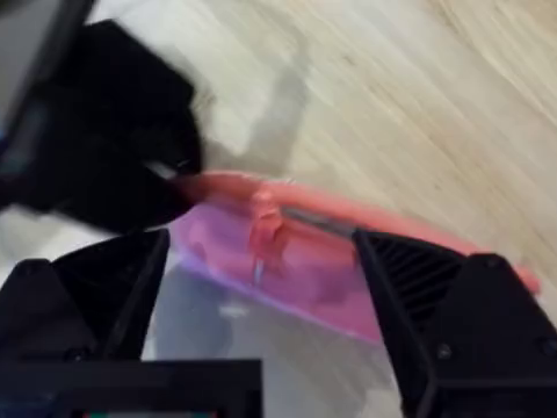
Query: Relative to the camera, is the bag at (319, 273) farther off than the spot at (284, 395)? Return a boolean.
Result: False
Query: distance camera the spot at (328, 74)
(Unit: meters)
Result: About 0.340 meters
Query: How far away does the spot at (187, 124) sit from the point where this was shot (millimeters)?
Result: About 210 millimeters
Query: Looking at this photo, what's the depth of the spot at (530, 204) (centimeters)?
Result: About 33.0 centimeters
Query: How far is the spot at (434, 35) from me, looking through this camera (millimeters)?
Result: About 348 millimeters
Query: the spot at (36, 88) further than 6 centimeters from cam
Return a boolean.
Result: True
